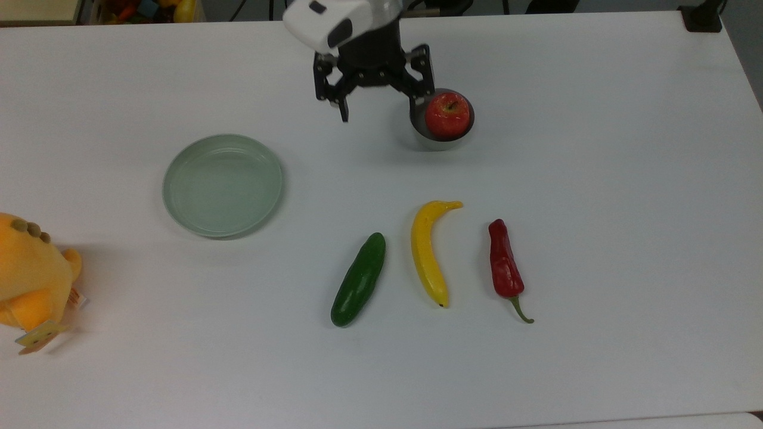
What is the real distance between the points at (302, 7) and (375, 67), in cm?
12.8
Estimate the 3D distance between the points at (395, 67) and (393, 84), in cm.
2.4
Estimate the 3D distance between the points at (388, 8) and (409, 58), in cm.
9.6
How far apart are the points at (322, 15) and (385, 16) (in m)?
0.068
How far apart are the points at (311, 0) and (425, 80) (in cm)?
17.6
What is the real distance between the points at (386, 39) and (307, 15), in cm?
9.4
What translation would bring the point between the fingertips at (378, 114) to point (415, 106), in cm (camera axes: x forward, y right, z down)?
-2.4, 4.9, -0.6
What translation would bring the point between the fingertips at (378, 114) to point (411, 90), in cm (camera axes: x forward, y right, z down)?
-5.5, 4.1, -2.0
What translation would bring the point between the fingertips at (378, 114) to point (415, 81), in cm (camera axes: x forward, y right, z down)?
-4.3, 4.8, -3.4
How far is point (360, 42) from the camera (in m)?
0.576
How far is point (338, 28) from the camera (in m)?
0.526
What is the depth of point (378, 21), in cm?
55.0
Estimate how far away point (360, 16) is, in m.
0.533
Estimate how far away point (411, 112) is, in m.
0.699
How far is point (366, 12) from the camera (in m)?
0.532
